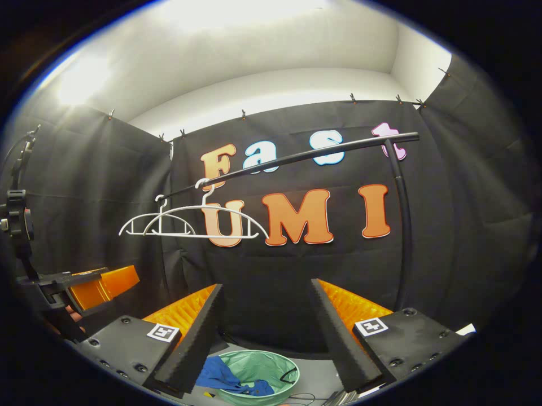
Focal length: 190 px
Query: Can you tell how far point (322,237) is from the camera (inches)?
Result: 36.1 in
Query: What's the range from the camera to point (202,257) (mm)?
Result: 1164 mm
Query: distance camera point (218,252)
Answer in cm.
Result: 112.0 cm
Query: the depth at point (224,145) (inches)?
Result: 47.9 in
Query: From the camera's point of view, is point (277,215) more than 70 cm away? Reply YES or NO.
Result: YES
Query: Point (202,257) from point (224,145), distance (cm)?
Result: 93.0 cm
